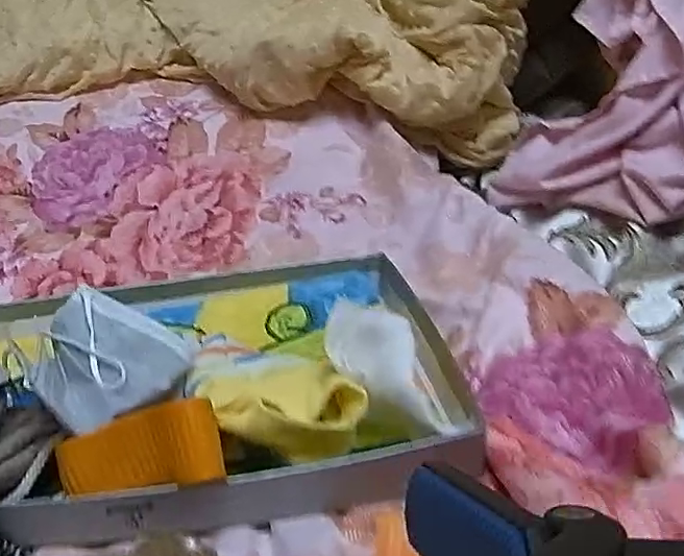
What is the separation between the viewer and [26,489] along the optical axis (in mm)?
376

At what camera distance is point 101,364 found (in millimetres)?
393

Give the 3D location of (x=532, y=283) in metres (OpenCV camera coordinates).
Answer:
(0.128, 0.003, 0.508)

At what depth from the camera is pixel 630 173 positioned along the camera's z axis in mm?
544

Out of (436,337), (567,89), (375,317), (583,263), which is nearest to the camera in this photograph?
(375,317)

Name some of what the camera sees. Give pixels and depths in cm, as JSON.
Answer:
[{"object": "orange sock", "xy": [141, 443], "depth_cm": 36.0}, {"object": "yellow cloth", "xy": [287, 407], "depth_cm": 39.1}, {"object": "grey cloth", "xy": [110, 370], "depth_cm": 39.1}, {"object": "grey tray", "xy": [454, 381], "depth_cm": 43.5}]

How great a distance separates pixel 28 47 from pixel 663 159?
0.636 metres

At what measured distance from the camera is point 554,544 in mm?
87

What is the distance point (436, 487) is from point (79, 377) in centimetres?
30.0

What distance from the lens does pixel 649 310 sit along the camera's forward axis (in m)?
0.463

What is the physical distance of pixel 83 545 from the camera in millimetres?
361

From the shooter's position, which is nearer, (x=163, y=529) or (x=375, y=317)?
(x=163, y=529)

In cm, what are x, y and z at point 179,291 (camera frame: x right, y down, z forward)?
(-12.4, 1.0, 58.6)

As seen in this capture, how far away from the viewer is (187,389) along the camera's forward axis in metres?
0.409

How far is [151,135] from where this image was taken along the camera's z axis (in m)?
0.743

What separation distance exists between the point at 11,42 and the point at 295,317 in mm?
475

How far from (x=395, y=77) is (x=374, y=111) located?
4.8 centimetres

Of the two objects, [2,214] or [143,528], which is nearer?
[143,528]
